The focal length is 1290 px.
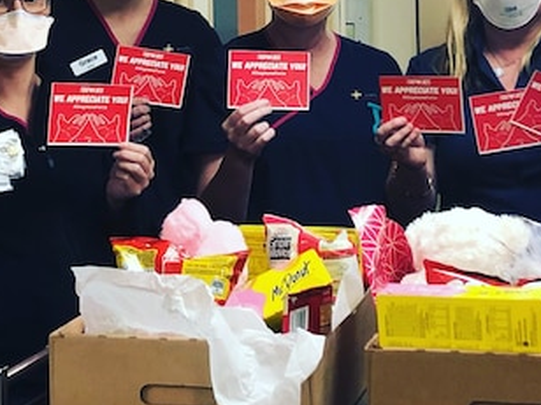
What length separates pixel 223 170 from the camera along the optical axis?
233 cm

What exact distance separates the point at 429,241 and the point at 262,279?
24 centimetres

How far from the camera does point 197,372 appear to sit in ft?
5.25

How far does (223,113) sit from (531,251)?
3.06 feet

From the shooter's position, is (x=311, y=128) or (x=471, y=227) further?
(x=311, y=128)

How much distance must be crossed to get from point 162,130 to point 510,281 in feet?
3.42

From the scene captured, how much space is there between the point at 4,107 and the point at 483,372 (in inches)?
43.3

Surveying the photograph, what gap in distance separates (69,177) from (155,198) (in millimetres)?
212

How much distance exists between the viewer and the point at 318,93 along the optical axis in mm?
2396

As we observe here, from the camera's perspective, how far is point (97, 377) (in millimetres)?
1640

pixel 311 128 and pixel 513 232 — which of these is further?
pixel 311 128

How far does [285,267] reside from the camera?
1.73m

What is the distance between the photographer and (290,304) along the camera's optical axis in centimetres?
163

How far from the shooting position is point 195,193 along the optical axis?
8.27ft

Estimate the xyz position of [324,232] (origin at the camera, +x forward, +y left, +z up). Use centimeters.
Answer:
(197, -8, -4)

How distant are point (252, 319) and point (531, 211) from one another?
808mm

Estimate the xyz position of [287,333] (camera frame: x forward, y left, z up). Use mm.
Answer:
(1605, -21, -162)

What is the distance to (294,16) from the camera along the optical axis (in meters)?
2.36

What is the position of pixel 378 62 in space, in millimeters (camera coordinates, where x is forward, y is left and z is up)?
(2498, -209, 273)

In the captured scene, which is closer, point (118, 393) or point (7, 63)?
point (118, 393)

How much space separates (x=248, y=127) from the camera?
2194 mm
